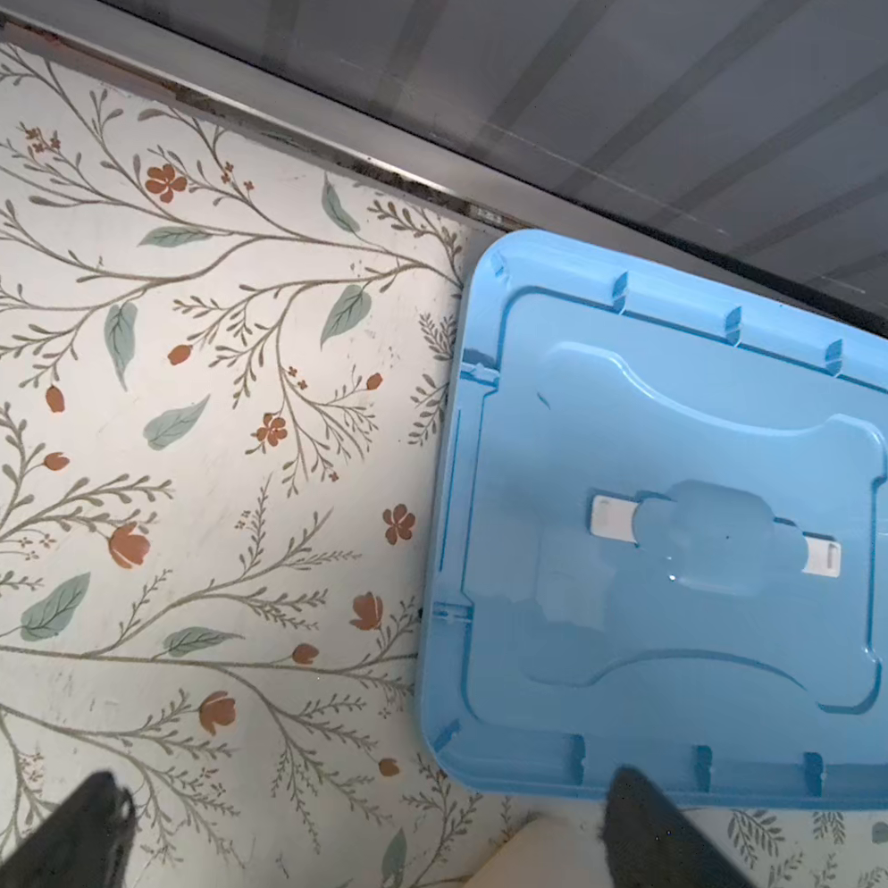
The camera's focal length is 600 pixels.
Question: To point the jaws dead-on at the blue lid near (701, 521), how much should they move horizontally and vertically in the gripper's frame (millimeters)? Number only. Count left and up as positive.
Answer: -185, -83

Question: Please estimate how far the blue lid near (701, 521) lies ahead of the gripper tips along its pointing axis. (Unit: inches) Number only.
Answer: 8.3

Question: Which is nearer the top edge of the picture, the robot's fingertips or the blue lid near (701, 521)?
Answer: the blue lid near (701, 521)

